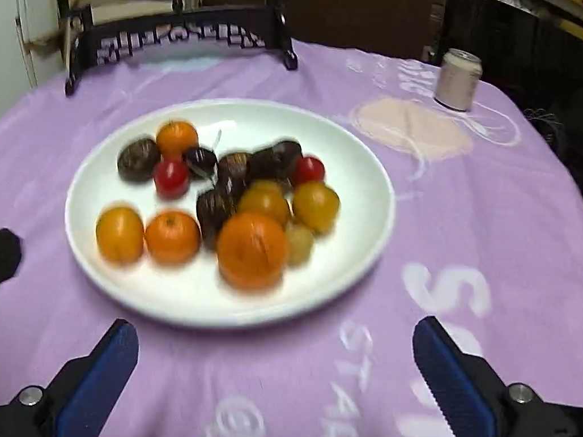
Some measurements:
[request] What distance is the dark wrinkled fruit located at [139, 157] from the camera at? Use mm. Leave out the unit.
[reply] 276
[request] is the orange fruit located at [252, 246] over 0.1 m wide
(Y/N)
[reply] N
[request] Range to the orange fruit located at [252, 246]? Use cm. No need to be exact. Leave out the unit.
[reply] 20
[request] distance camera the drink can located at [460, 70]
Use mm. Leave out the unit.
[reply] 436
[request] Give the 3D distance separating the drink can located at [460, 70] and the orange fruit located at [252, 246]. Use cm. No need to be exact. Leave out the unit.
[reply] 45
